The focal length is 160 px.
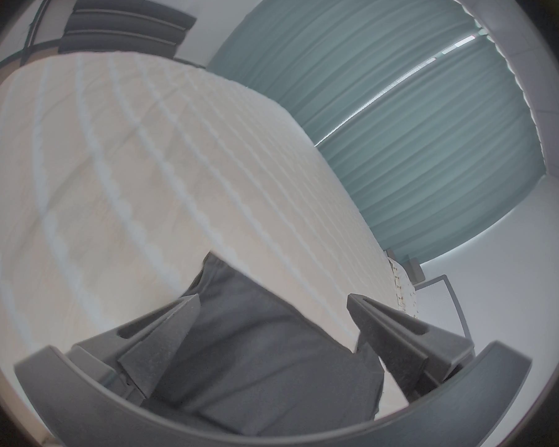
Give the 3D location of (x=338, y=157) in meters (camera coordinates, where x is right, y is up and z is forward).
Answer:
(0.546, 0.604, 1.365)

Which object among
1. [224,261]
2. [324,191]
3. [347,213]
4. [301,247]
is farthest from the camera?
[347,213]

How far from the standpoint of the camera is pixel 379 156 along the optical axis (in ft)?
3.994

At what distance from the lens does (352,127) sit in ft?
3.938

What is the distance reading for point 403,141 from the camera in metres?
1.074

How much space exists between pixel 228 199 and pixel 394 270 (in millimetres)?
1457

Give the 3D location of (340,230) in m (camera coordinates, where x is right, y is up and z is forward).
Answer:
(0.223, -0.026, 0.572)

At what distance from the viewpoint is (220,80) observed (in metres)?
0.460

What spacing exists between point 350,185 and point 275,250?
1406 mm

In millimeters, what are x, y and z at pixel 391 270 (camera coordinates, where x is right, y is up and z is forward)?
(913, -382, 1131)

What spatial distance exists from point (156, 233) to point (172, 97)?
12.15 inches

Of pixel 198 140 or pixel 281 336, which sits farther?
pixel 198 140

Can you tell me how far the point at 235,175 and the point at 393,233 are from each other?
1736 mm

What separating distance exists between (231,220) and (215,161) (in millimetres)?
115

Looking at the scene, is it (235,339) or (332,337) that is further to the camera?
(332,337)

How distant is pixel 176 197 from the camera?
17.9cm

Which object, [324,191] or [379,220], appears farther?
[379,220]

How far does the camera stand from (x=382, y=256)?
41.18 inches

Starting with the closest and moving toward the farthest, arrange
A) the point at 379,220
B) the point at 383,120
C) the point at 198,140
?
the point at 198,140
the point at 383,120
the point at 379,220

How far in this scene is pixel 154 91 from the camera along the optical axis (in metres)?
0.206

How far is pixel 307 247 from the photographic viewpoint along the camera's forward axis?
349 mm

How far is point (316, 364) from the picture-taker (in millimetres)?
206

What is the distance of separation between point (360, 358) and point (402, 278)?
1141 mm
